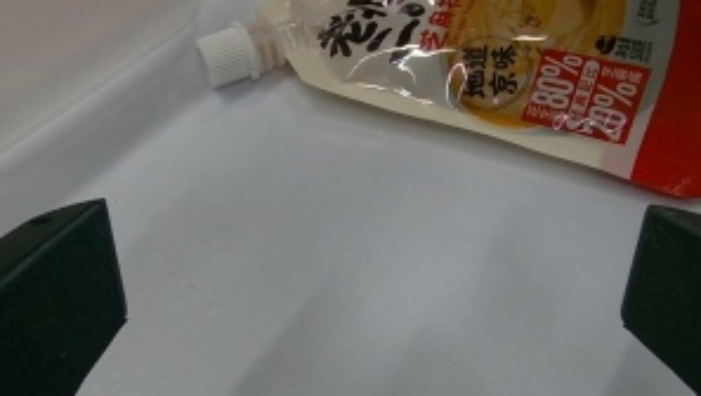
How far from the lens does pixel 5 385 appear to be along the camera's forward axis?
0.061m

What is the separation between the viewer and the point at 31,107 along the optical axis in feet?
0.594

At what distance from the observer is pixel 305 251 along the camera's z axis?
0.488 feet

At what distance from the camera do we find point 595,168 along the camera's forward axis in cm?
15.0

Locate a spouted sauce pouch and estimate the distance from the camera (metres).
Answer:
(522, 60), 0.160 metres

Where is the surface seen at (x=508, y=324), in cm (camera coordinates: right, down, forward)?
(4.1, 3.3, 13.2)

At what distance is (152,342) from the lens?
0.136 m

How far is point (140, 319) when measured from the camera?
0.459 feet

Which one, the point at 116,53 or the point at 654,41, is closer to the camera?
the point at 654,41

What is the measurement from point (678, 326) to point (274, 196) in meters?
0.113

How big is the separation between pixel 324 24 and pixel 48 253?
0.139m

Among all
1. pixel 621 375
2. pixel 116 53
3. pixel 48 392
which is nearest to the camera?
pixel 48 392

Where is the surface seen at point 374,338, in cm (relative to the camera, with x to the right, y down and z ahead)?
(0.6, 3.7, 13.2)

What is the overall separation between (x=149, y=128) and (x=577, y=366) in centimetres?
15.4

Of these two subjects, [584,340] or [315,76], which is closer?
[584,340]

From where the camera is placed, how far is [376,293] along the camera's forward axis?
0.139m

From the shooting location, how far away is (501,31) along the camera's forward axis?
0.542 feet

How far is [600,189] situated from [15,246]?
14.7 centimetres
